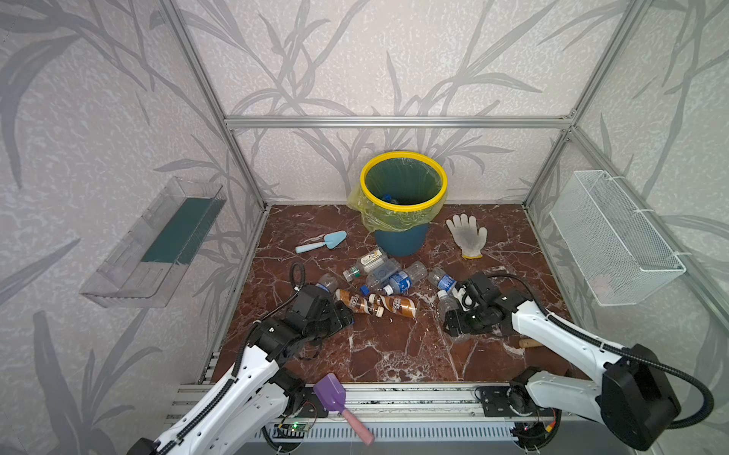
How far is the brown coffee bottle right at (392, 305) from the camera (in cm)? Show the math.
Edge pixels: (368, 305), (416, 305)
Real size ≈ 15.5 cm
Size in pixels = 416 - 368 = 48 px
Focal length ≈ 280 px
Distance = focal length × real size / size in pixels = 280 × 15.5 / 48 = 90.4 cm
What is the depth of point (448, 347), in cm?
85.2
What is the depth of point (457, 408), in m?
0.744
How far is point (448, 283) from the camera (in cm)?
93.0
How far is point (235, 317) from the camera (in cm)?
91.8
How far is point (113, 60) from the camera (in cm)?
59.3
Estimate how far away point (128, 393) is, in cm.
62.9
